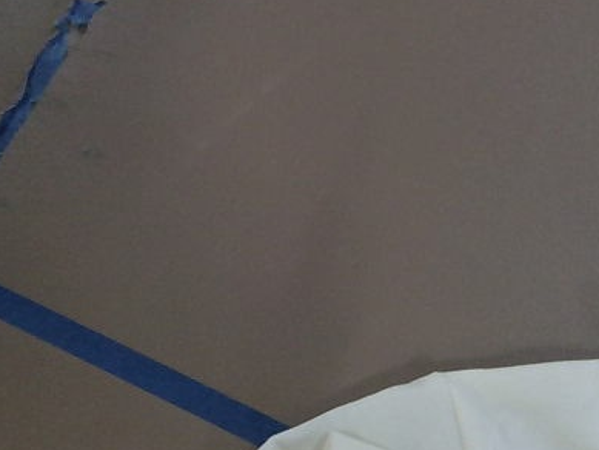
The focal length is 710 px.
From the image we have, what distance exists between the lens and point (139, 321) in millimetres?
237

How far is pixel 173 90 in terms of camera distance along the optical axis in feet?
0.877

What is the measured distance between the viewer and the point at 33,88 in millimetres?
262

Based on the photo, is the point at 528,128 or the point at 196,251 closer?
the point at 196,251

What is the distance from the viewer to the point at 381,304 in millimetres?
246

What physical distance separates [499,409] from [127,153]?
0.510ft

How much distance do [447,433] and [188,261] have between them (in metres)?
0.103

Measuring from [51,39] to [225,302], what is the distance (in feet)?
0.392

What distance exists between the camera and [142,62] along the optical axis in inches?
10.62

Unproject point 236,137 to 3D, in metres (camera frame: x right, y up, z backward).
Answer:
(-0.023, 0.032, -0.263)

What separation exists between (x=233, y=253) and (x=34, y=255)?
2.64 inches

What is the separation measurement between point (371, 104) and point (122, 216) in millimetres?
101

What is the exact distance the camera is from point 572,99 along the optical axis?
0.923 feet

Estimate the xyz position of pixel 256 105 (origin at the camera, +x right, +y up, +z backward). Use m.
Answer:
(-0.016, 0.044, -0.268)

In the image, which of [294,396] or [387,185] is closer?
[294,396]

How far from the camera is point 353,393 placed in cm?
23.5

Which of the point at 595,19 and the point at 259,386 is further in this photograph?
the point at 595,19

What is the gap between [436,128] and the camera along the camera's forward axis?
0.272 m

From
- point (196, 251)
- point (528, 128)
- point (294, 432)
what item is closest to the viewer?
point (294, 432)

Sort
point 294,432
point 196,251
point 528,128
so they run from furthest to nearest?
point 528,128 → point 196,251 → point 294,432

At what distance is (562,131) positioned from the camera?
27.6 cm

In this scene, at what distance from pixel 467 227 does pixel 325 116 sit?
0.217 feet

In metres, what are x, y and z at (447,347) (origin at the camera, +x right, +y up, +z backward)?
(0.051, -0.042, -0.244)
